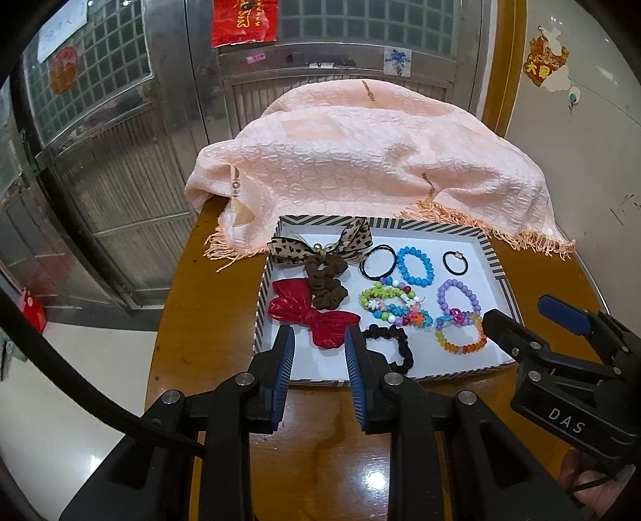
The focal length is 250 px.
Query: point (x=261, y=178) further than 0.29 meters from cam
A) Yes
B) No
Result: A
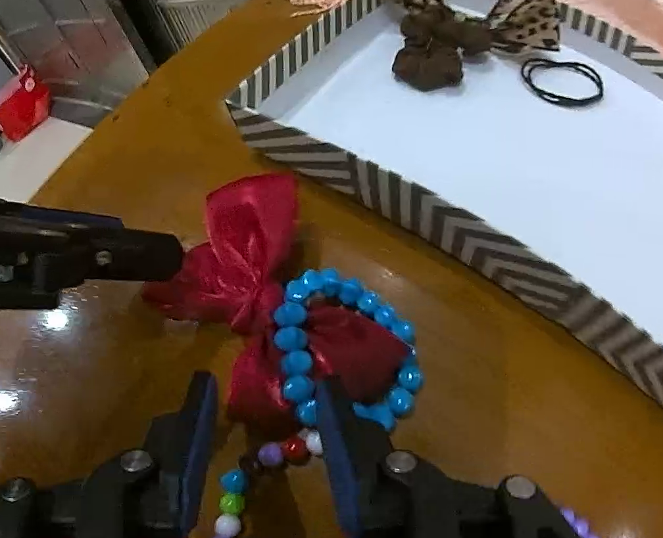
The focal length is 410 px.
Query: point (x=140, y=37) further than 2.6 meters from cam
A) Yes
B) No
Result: B
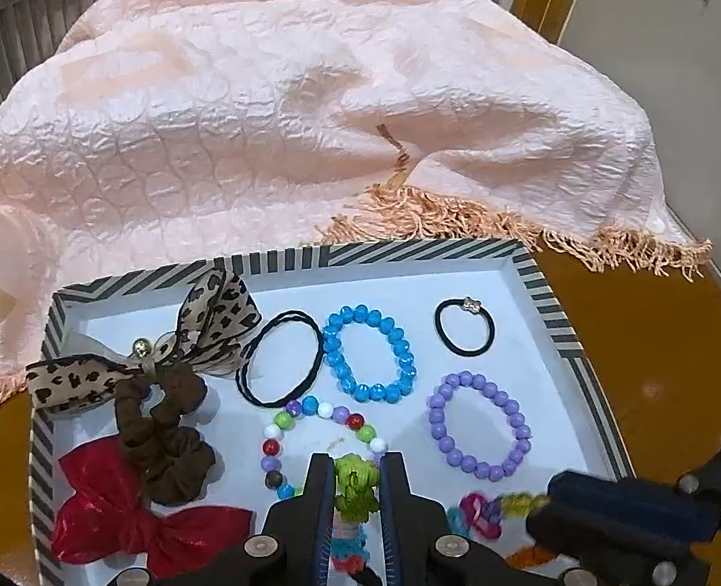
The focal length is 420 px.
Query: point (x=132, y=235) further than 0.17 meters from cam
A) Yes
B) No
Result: A
